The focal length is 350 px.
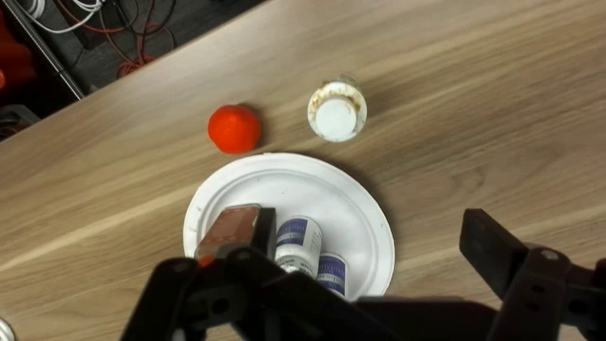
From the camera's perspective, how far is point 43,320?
461mm

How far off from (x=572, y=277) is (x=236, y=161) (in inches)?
10.39

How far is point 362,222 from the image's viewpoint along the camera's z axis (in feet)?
1.12

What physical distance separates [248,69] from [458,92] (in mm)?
185

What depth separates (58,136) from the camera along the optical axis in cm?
35.7

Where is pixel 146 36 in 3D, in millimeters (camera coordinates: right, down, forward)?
(-619, -535, 1364)

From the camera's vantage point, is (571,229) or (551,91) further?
(571,229)

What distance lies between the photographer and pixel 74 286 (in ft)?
1.42

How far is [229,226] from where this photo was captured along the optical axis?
318 millimetres

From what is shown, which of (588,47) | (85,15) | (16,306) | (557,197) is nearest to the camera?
(588,47)

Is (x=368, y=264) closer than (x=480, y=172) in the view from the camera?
No

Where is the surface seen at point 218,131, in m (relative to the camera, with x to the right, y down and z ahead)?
(-0.072, -0.035, 0.292)

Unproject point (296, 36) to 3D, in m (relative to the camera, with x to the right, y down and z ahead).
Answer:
(-0.007, -0.116, 0.296)

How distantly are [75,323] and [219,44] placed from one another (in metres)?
0.41

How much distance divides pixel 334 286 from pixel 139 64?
139.9 cm

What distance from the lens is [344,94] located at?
0.767ft

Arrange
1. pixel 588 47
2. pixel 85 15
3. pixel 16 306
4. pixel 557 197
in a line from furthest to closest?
pixel 85 15 → pixel 16 306 → pixel 557 197 → pixel 588 47

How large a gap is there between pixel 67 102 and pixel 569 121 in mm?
1620

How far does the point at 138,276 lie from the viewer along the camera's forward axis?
0.41 metres

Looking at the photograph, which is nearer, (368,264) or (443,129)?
(443,129)

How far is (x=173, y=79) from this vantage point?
1.056 ft

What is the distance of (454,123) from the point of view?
0.31 metres

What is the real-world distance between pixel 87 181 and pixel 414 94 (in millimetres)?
345
